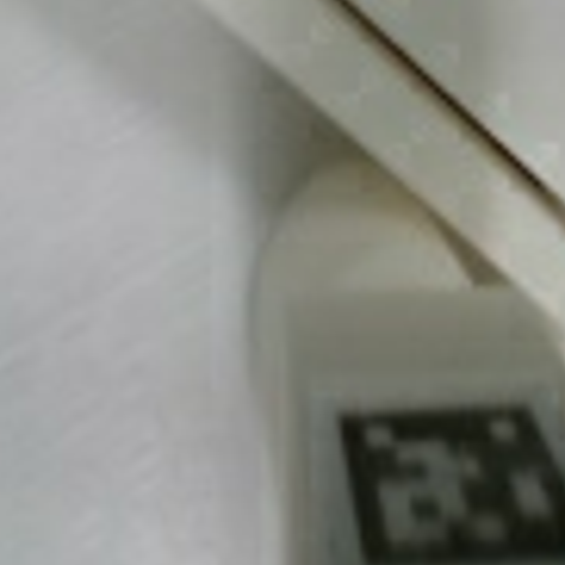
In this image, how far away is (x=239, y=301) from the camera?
0.504 feet

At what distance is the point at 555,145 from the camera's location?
0.129 metres

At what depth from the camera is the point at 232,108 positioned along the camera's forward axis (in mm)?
147

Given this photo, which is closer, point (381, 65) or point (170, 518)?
point (381, 65)

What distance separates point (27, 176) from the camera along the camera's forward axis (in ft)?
0.473

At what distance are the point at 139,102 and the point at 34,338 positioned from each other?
2.5 cm

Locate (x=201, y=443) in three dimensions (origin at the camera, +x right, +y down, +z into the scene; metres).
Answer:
(-0.013, 0.014, 0.157)

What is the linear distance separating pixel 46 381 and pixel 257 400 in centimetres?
3.2

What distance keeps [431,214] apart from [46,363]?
0.191 feet

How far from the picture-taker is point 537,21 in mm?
125

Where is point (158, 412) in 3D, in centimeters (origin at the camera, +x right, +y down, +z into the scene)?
(-1.9, 1.1, 15.4)

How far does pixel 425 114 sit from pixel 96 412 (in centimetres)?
5.9

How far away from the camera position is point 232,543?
0.530 ft

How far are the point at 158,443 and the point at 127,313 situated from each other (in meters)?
0.013

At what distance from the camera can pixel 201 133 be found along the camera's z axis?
0.483 ft

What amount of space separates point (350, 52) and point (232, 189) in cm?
3.3

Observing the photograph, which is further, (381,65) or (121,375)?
(121,375)

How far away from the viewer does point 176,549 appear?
160 millimetres

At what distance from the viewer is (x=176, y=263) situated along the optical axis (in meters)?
0.150

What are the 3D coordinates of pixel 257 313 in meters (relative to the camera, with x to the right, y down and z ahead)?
(-0.004, 0.003, 0.150)
